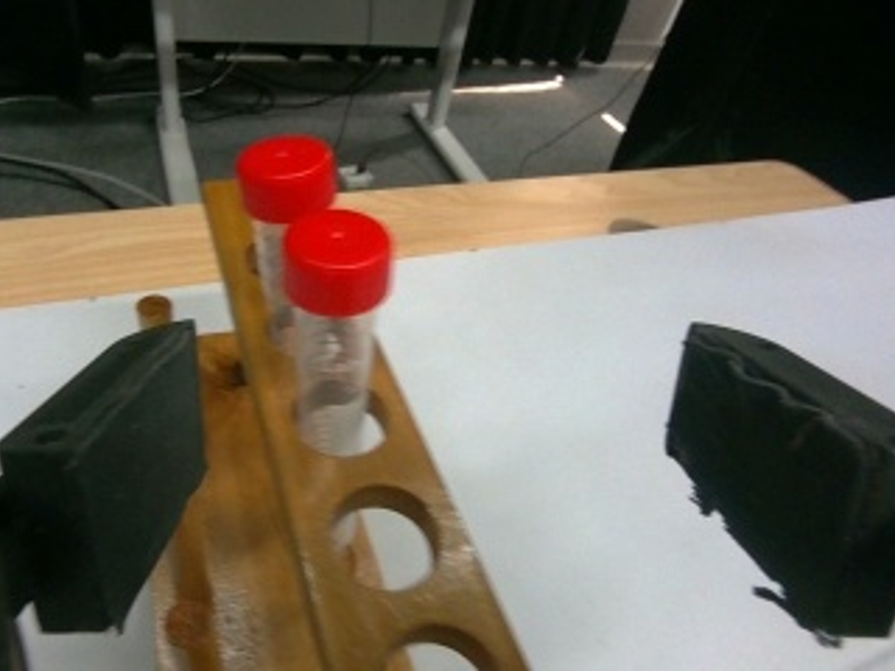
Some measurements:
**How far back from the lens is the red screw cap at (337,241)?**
About 11.1 cm.

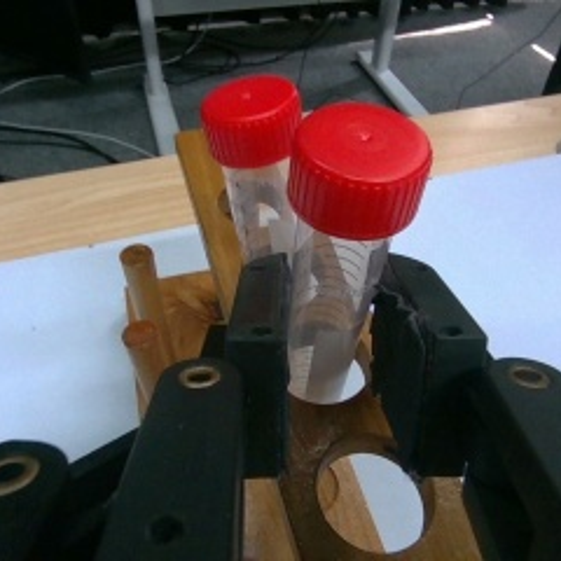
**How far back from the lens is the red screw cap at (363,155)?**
About 6.6 cm.

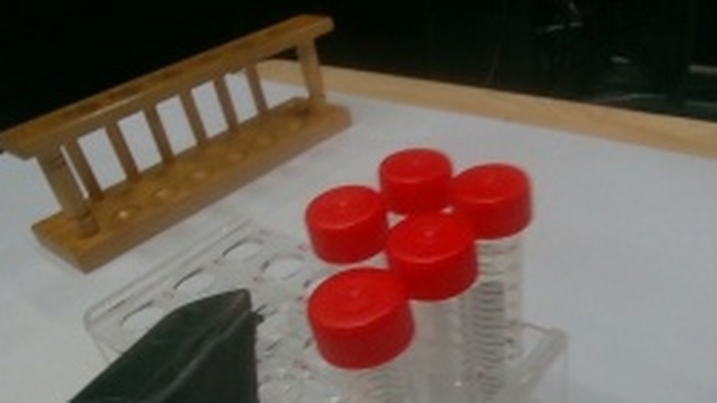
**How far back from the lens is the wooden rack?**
About 40.7 cm.

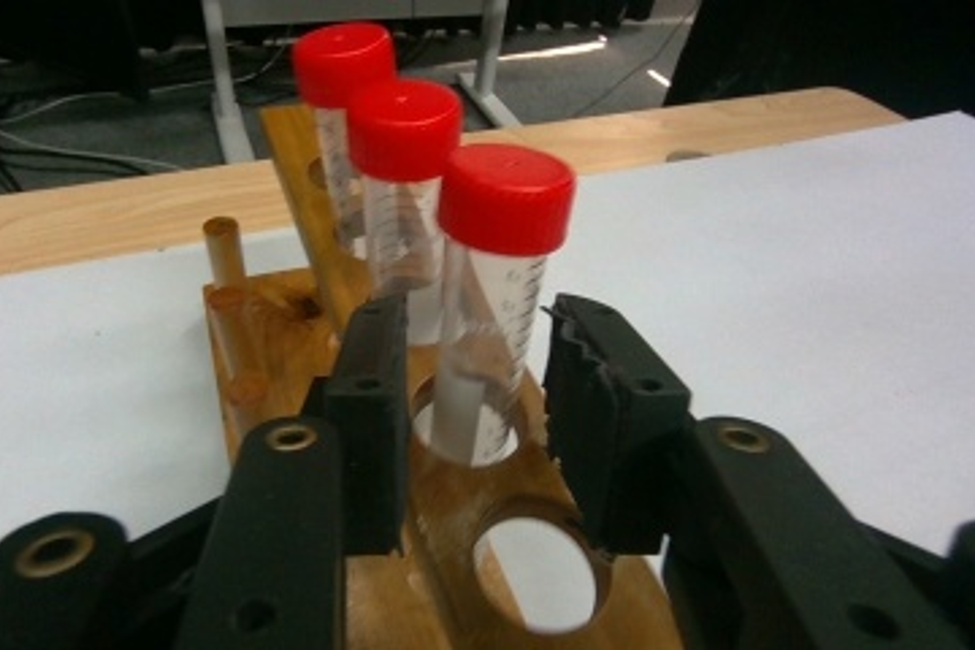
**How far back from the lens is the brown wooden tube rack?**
About 9.0 cm.

